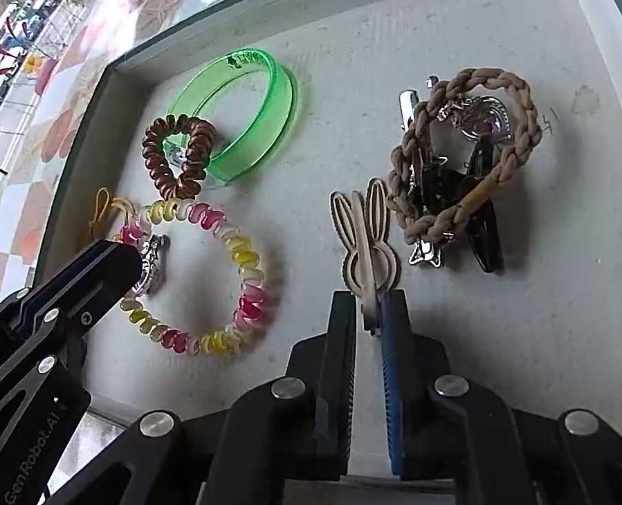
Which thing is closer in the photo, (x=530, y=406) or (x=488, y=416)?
(x=488, y=416)

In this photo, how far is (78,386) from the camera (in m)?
0.114

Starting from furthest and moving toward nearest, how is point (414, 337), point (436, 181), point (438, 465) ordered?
point (436, 181) → point (414, 337) → point (438, 465)

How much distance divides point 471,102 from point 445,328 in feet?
0.258

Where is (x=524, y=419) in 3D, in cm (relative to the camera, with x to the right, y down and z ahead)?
(4.1, 3.5, 7.2)

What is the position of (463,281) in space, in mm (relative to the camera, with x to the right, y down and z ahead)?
(48, 10, 128)

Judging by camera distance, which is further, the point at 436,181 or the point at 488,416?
the point at 436,181

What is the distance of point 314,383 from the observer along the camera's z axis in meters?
0.089

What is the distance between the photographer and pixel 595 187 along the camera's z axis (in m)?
0.114

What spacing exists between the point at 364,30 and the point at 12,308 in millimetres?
207

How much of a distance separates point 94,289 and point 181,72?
167 millimetres

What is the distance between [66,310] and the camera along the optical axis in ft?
0.460

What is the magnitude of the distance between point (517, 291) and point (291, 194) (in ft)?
0.315

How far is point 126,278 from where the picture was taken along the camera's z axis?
0.541 feet

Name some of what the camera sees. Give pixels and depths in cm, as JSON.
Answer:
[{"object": "beige rabbit-shaped clip", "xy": [369, 242], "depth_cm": 14.3}]

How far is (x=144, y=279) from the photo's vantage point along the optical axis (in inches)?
7.69

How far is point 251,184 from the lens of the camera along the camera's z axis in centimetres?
18.6

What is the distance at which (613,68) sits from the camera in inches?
4.52
